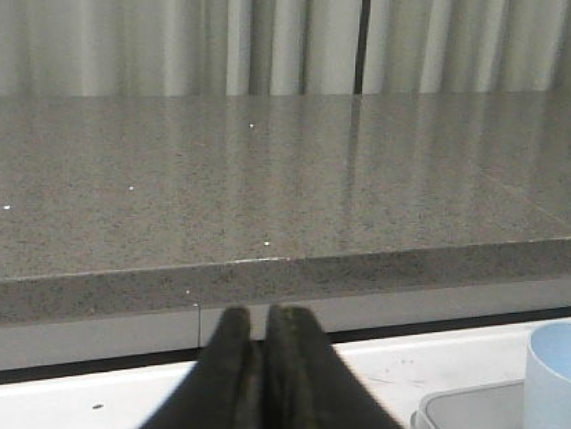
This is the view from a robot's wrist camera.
depth from camera for the surface at 216,396
Use cm. Leave out the unit.
Answer: 8.9
Estimate the true distance between the surface at 360,213 and the surface at 217,395. Use cm. Leave out the unit.
Answer: 60.7
Along the viewing direction, how far away is the surface at 217,395 (cm)? Leave out the unit.
Answer: 8.9
Okay, the surface at 560,39 versus the surface at 360,213: which one's closer to the camera?
Answer: surface at 360,213
How far into the scene is the surface at 503,217, counting from the camera (cm)? Leave out the unit.
Answer: 69.7
Please report the distance between the lens and the surface at 285,60. Use cm. Leave out the unit.
Answer: 118.7
